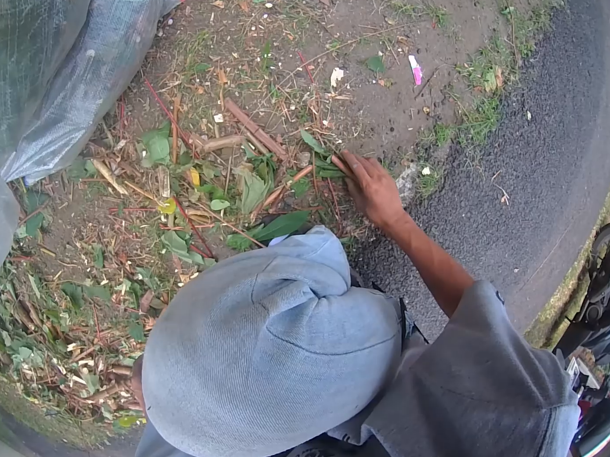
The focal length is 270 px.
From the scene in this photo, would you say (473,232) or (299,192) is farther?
(473,232)

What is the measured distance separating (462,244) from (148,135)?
755mm

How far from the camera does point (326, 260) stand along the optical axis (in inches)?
16.09

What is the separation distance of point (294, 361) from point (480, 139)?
2.125 ft

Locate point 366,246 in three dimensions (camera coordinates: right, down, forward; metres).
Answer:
(0.136, 0.039, 0.587)

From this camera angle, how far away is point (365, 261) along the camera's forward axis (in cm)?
59.3

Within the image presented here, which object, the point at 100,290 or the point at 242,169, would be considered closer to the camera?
the point at 242,169

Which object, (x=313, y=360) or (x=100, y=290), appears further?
(x=100, y=290)

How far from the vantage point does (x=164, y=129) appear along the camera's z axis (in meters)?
0.403

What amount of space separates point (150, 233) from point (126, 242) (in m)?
0.070

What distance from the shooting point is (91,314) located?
529 mm

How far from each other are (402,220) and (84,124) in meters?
0.540

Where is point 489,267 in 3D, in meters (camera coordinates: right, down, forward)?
(0.568, 0.120, 0.679)

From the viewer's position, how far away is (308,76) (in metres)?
0.433

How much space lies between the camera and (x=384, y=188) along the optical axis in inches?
17.36

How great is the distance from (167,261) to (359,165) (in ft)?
1.418

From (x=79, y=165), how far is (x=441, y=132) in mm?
751

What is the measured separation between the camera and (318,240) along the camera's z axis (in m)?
0.444

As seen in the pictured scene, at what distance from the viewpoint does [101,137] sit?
1.263 feet

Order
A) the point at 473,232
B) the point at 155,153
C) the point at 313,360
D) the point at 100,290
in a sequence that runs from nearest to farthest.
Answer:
the point at 313,360
the point at 155,153
the point at 100,290
the point at 473,232

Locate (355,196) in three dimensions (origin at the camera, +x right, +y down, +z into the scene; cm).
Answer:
(9.4, -5.8, 48.8)

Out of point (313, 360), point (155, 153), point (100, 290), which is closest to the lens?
point (313, 360)

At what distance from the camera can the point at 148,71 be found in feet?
1.187
